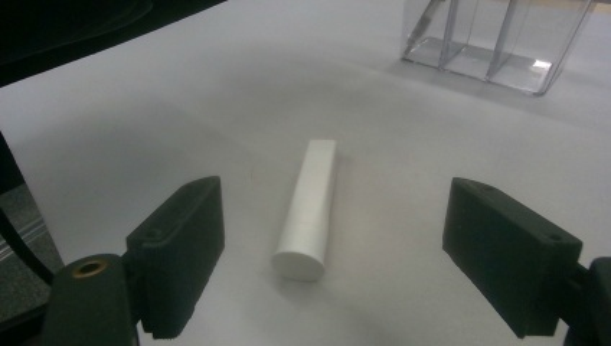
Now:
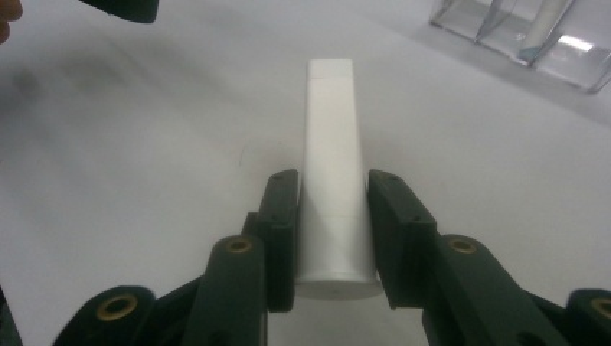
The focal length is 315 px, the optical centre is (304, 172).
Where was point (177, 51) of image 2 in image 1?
[199, 101]
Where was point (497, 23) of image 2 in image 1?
[456, 53]
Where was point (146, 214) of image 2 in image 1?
hidden
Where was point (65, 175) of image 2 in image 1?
[115, 197]
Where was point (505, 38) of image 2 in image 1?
[464, 63]
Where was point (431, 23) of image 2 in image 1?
[403, 59]
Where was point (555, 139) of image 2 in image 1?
[510, 133]
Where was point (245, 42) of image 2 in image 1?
[252, 90]
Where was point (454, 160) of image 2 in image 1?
[425, 157]
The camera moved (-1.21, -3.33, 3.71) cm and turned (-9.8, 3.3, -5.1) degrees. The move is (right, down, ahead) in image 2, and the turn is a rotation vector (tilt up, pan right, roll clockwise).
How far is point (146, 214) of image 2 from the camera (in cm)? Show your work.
Same point in image 1: hidden, so can't triangulate
Depth by eye ≈ 15.8 cm
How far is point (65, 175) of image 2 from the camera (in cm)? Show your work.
Same point in image 1: (115, 197)
Lens distortion: small
Corrected for the turn = (115, 197) rotated by (9.8, -3.3, 5.1) degrees = (89, 124)
Parallax in y = 124 - 175 = -51 px
Pixels from centre = 124 - 172 = -48 px
Depth = (focal length × move down - pixels from centre × move ahead) / parallax = (315 × (-3.33) - (-48) × 3.71) / (-51) = (-1048.95 - (-178.08)) / (-51) = -870.87 / (-51) = 17.1 cm
